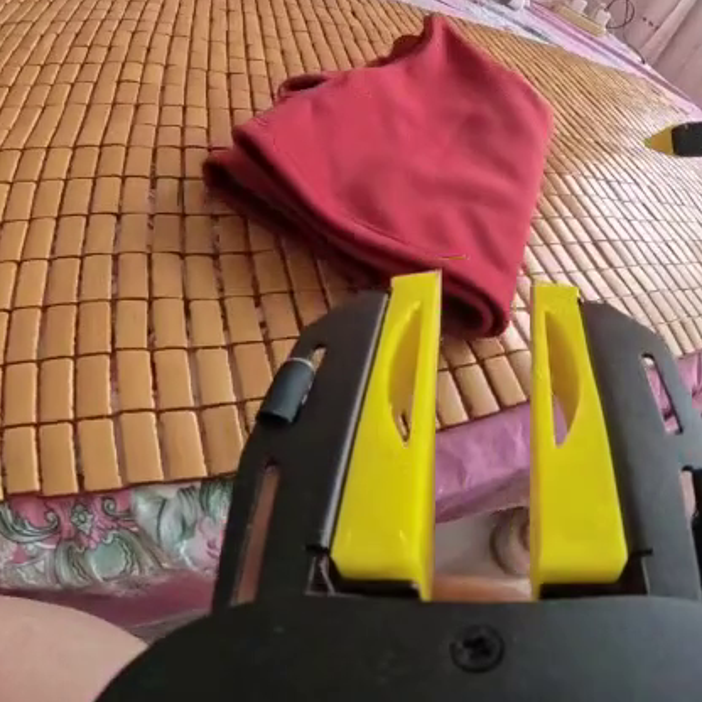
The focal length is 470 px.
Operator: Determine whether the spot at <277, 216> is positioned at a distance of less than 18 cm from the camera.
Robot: No
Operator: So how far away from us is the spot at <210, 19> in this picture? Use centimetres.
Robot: 55.2 cm, roughly.
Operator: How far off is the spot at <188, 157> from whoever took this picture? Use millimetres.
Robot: It's roughly 383 mm from the lens.
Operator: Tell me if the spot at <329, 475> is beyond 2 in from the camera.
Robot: Yes
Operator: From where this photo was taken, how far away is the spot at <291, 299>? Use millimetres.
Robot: Roughly 331 mm.
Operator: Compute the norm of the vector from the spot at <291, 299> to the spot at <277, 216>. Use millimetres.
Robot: My estimate is 81 mm.
